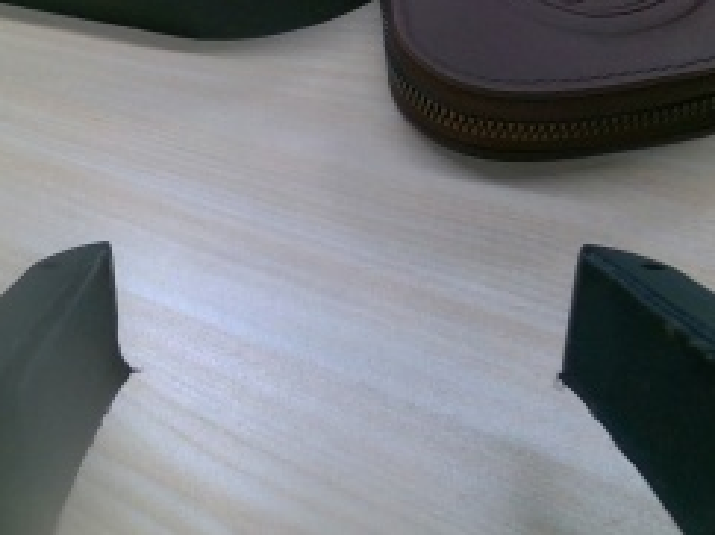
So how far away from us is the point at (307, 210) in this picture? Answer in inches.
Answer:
7.0 inches
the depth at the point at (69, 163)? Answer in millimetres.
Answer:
197 millimetres
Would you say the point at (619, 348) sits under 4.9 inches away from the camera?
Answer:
Yes
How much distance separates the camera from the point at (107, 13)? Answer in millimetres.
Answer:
227 millimetres
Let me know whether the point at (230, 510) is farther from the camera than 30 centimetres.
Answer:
No
